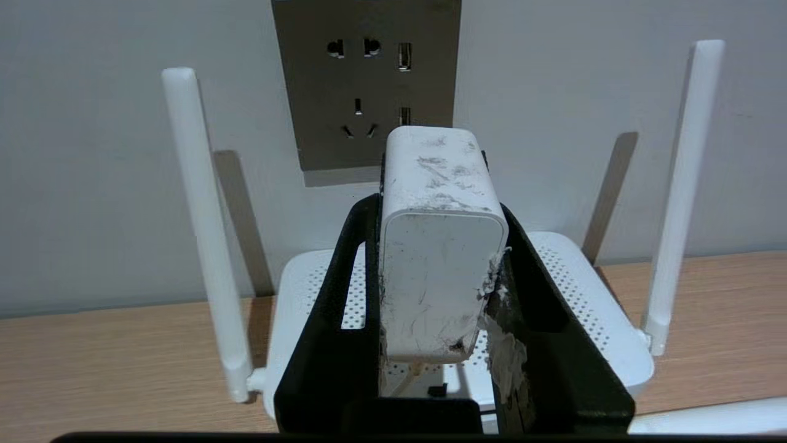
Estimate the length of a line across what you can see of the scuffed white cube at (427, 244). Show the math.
True size ≈ 2.9 cm
Edge pixels: (379, 243), (506, 248)
Apparent size = √((506 − 379)² + (248 − 243)²) = 127 px
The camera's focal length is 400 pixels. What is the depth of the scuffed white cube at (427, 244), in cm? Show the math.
Distance from the camera = focal length × true size ÷ apparent size = 400 × 2.9 ÷ 127 = 9.1 cm
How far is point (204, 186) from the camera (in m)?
0.18
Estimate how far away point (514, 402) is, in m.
0.08
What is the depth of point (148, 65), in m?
0.20
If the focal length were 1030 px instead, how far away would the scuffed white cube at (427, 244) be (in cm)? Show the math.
Distance from the camera = focal length × true size ÷ apparent size = 1030 × 2.9 ÷ 127 = 23.5 cm
